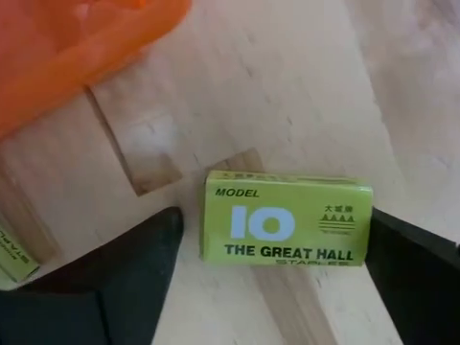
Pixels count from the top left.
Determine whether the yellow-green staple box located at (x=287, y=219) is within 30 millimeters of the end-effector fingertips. Yep
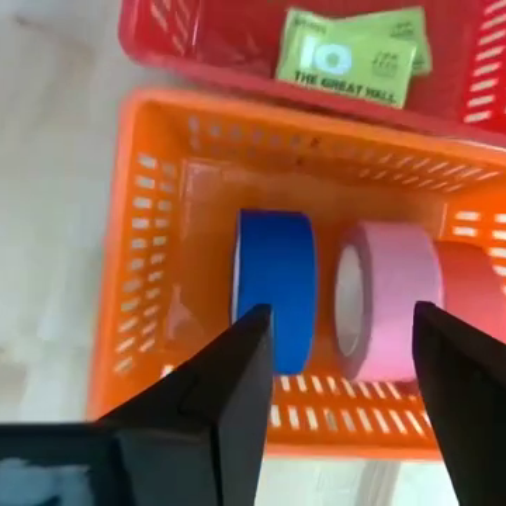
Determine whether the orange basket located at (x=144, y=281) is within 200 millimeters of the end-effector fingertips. Yep
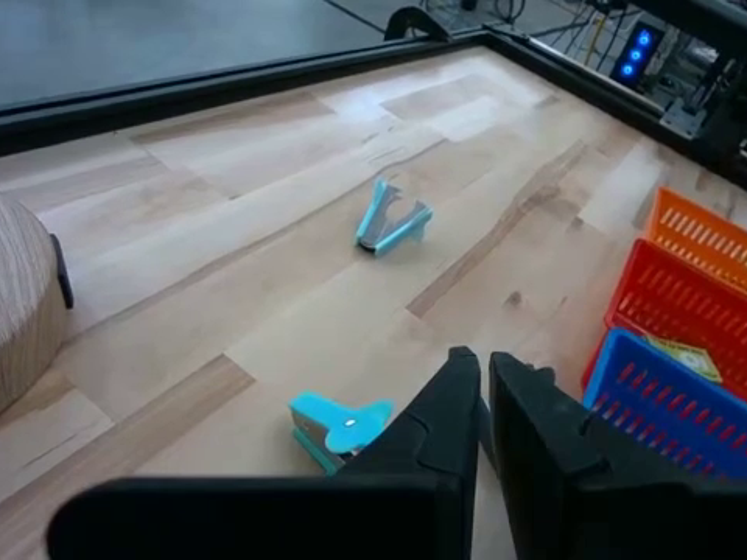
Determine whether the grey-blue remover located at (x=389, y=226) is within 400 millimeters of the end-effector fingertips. Yep
